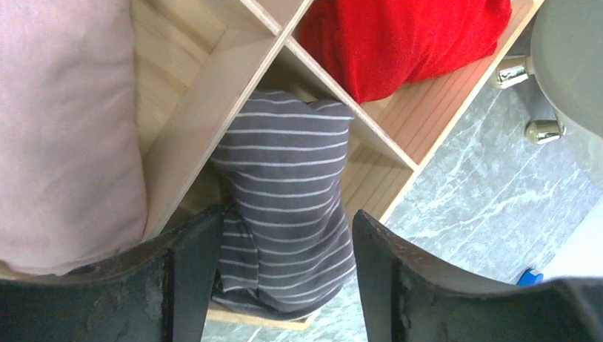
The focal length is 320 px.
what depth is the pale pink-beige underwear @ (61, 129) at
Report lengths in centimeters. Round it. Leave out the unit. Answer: 8
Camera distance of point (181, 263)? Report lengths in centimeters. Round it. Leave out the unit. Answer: 10
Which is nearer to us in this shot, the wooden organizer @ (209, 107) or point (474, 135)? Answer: wooden organizer @ (209, 107)
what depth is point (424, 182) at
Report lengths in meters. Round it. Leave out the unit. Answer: 0.27
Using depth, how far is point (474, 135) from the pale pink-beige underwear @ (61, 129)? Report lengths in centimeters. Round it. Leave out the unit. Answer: 30
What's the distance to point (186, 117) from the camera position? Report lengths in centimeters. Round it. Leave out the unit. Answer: 13
